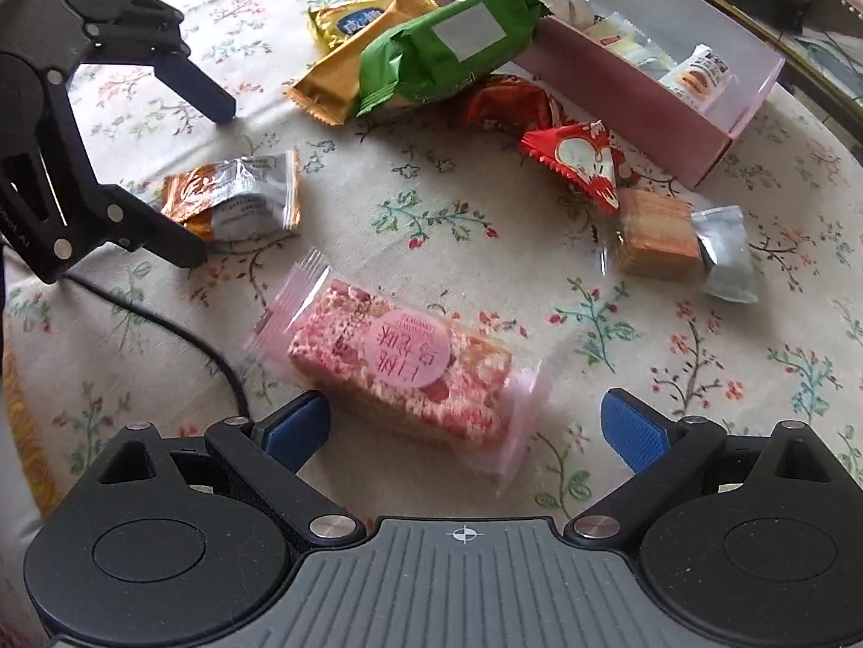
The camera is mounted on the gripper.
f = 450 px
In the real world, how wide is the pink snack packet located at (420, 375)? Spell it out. Four centimetres.
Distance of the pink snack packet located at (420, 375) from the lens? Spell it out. Fourteen centimetres.
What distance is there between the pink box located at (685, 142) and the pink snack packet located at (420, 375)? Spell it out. Nineteen centimetres.
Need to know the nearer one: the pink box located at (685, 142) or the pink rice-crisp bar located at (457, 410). The pink rice-crisp bar.
